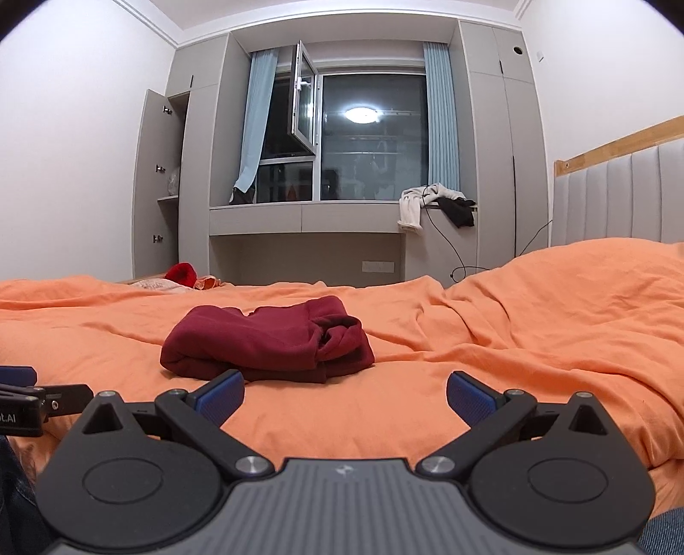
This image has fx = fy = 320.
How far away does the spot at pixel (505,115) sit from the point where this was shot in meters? 1.69 metres.
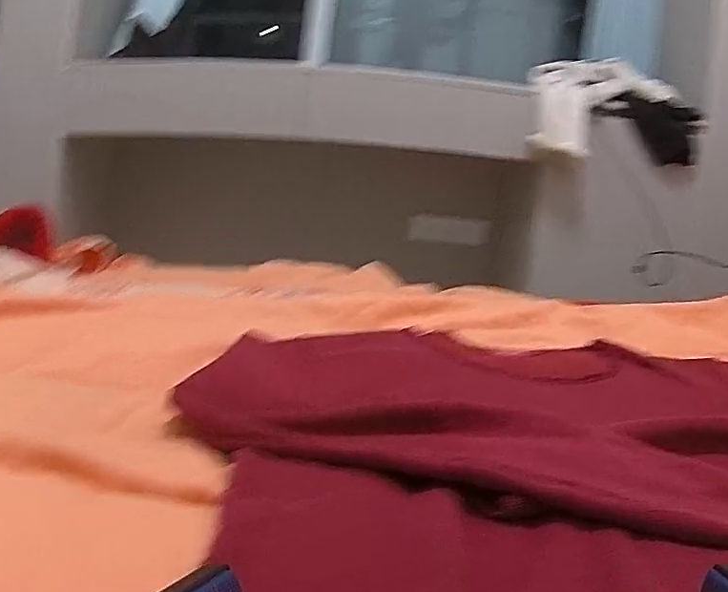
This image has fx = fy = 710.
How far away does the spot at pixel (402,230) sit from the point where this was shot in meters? 2.41 metres.
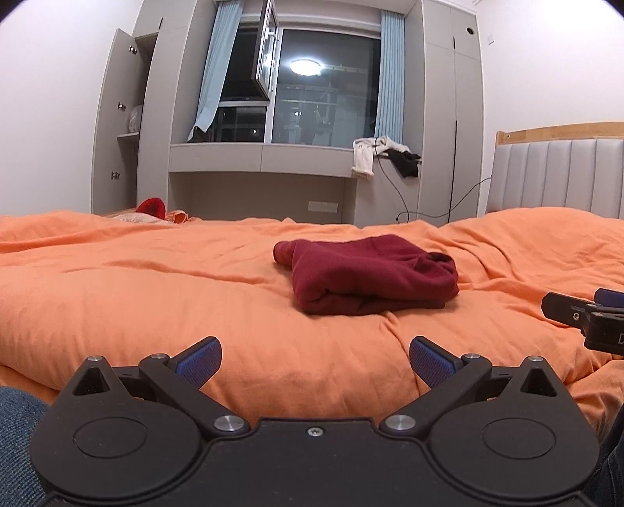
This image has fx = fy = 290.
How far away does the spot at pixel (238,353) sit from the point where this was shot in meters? 0.22 metres.
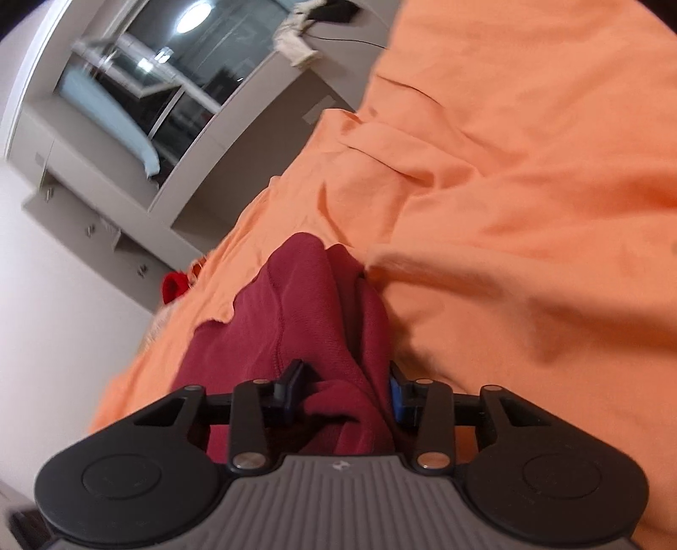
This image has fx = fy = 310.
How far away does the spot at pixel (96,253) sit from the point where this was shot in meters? 1.80 metres.
